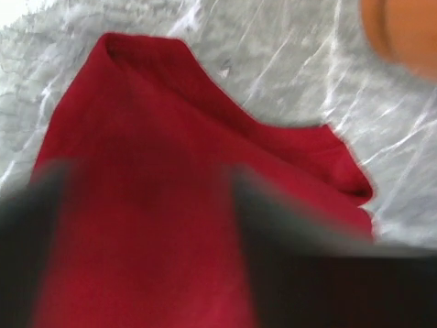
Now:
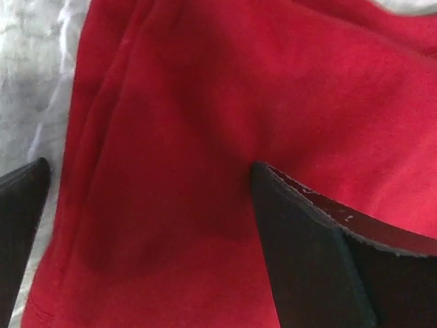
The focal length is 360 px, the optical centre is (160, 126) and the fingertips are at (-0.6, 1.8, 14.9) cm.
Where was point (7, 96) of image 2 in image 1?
out of view
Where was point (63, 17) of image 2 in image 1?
[45, 92]
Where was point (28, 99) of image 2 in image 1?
[9, 142]
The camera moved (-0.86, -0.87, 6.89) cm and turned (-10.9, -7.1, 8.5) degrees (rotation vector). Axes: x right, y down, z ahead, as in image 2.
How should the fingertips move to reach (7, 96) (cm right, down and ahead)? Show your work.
Match in image 1: out of view, so can't triangulate
Estimated depth ≈ 13.8 cm
Right of the camera = (x - centre x) × depth / focal length = (7 - 160) × 13.8 / 360 = -5.9 cm
Down from the camera = (y - centre y) × depth / focal length = (96 - 126) × 13.8 / 360 = -1.1 cm
Offset = (right, down, depth) - fingertips = (-5.9, -1.1, 13.8) - (-0.6, 1.8, 14.9) = (-5.3, -2.9, -1.1) cm
Would the fingertips close on that exact spot? no
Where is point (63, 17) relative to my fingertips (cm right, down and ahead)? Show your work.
Match in image 1: (45, 92)
Lens distortion: small
Corrected for the turn = (45, 92) rotated by (10.9, 7.1, -8.5) degrees = (81, 38)
Parallax in y = 38 - 17 = 21 px
Pixels from centre = 38 - 126 = -88 px
Depth = (focal length × move down - pixels from centre × move ahead) / parallax = (360 × (-0.87) - (-88) × 6.89) / 21 = (-313.2 - (-606.32)) / 21 = 293.12 / 21 = 14.0 cm
Right of the camera = (x - centre x) × depth / focal length = (63 - 160) × 14.0 / 360 = -3.8 cm
Down from the camera = (y - centre y) × depth / focal length = (17 - 126) × 14.0 / 360 = -4.2 cm
Offset = (right, down, depth) - fingertips = (-3.8, -4.2, 14.0) - (-0.6, 1.8, 14.9) = (-3.2, -6.0, -0.9) cm
Would the fingertips close on that exact spot? no
